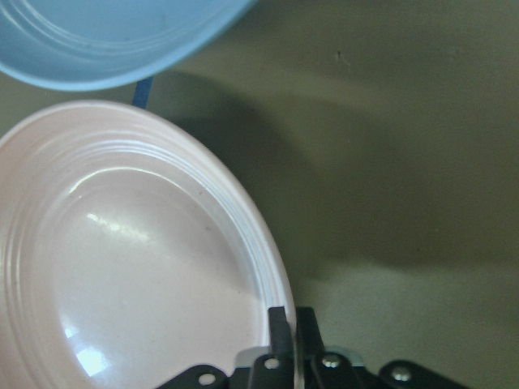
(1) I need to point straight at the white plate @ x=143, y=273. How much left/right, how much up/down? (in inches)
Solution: Translate 3.0in left and 0.5in up.
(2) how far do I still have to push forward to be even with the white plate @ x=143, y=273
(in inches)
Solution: Roughly 1.6in ahead of the tips.
